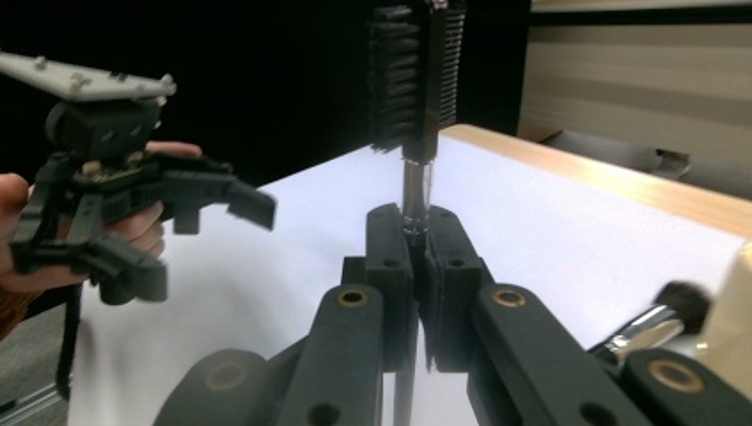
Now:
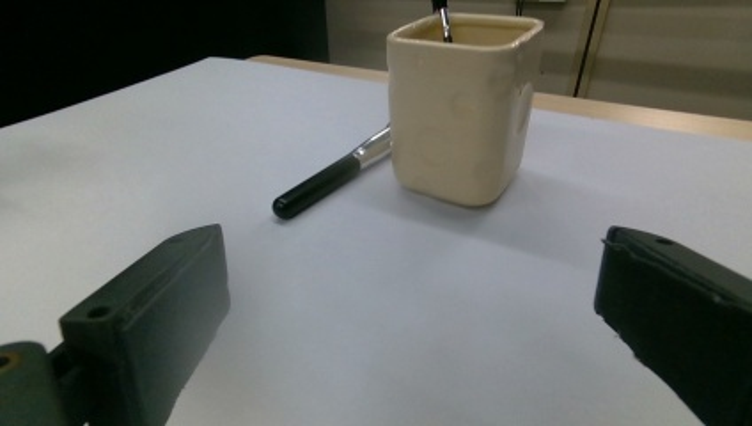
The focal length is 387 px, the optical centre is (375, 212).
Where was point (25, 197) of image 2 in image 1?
[250, 292]
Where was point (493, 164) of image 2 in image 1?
out of view
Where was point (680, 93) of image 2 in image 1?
out of view
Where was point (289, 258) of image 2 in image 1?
out of view
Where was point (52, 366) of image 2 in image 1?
on the gripper
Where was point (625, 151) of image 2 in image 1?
out of view
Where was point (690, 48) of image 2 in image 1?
out of view
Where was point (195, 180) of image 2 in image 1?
hidden
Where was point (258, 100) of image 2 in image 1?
[466, 199]
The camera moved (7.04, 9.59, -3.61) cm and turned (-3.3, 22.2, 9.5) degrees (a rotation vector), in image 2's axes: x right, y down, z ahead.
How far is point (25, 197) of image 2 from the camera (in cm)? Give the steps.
Same point in image 1: (250, 292)
Lens distortion: small
Without the rotation = (250, 292) rotated by (3.3, -22.2, -9.5) degrees = (72, 322)
Shift in y = 322 - 197 = 125 px
Pixels from centre = 322 - 212 = 110 px
Depth = (focal length × move down - pixels from centre × move ahead) / shift = (387 × 9.59 - 110 × (-3.61)) / 125 = (3711.33 - (-397.1)) / 125 = 4108.43 / 125 = 32.9 cm
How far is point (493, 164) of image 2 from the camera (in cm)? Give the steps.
Same point in image 1: out of view, so can't triangulate
Estimated depth ≈ 24.3 cm
